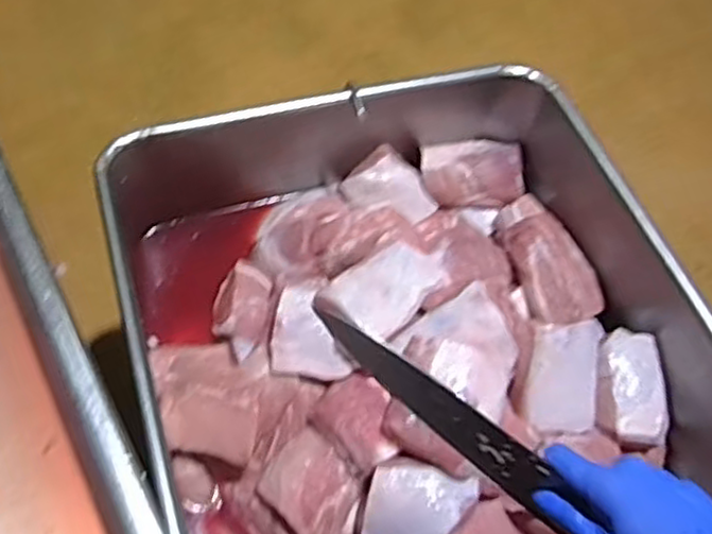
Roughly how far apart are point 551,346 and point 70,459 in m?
0.602

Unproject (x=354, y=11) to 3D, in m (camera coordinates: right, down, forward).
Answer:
(-0.004, -0.744, 2.090)

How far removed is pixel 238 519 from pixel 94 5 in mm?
1810

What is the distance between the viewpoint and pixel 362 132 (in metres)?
1.160

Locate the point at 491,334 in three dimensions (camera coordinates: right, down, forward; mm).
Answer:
(167, 82, 950)

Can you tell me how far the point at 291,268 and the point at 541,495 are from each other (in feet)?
2.001

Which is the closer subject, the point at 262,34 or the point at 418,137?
the point at 418,137

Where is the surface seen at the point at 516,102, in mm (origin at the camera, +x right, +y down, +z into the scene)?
(245, -256, 1149)

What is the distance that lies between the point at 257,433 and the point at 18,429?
384 mm

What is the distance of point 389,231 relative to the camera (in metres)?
1.050

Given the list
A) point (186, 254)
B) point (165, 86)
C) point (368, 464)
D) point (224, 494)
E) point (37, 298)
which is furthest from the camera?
point (165, 86)

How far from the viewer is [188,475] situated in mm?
1010

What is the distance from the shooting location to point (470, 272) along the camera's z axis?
3.596 feet

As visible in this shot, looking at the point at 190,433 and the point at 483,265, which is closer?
the point at 190,433

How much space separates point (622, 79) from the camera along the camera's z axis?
84.08 inches

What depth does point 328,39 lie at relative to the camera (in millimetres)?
2093

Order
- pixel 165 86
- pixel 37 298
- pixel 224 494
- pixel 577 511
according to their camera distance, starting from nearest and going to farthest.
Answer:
pixel 577 511
pixel 37 298
pixel 224 494
pixel 165 86

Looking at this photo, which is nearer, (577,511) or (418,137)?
(577,511)

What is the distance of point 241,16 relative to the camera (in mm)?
1977

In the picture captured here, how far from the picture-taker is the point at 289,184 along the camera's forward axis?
48.05 inches

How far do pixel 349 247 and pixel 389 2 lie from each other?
4.168 ft

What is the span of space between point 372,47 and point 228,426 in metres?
1.457

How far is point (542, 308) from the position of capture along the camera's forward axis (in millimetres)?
1076
